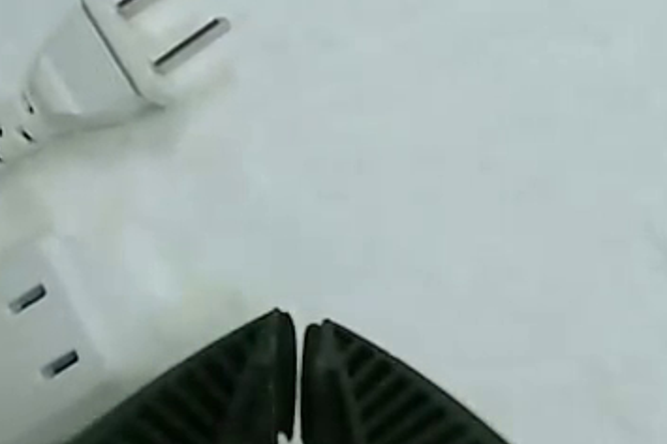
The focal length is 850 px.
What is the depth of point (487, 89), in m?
0.16
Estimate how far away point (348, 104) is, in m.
0.16
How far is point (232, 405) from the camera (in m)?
0.11
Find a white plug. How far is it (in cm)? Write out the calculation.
Location: (100, 70)
Edge pixels: (69, 13), (114, 123)
Size in the image = sqrt((114 - 69)^2 + (123 - 13)^2) = 119 px
Physical size ≈ 2.1 cm
Depth = focal length * physical size / size in the image = 850 * 2.1 / 119 = 15.0 cm
